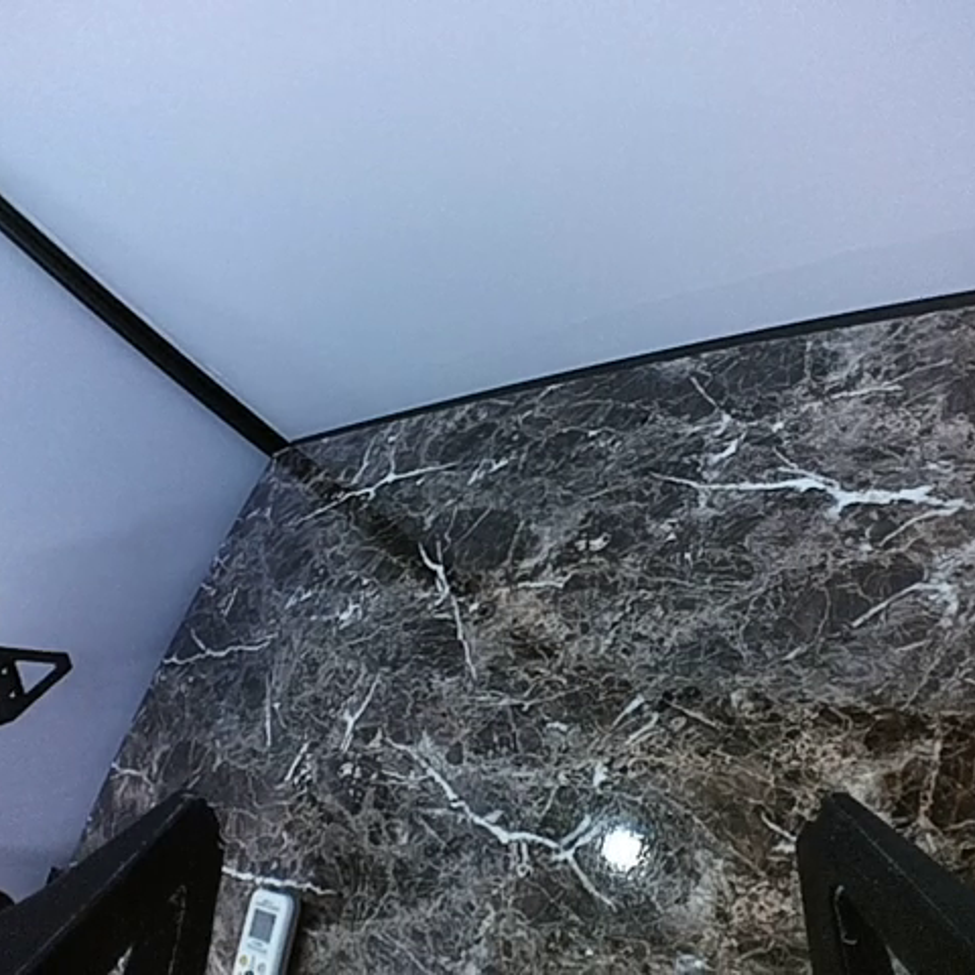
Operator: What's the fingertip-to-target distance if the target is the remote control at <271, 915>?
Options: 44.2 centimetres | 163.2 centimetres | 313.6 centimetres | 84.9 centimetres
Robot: 44.2 centimetres
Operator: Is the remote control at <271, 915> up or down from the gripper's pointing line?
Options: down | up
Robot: down
